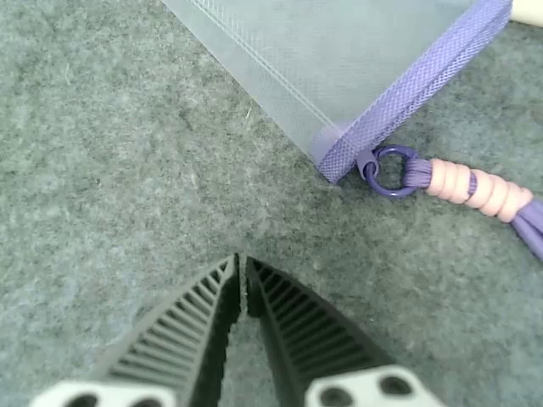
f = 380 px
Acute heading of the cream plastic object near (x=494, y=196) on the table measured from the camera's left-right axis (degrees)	20
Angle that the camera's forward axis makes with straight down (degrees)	15
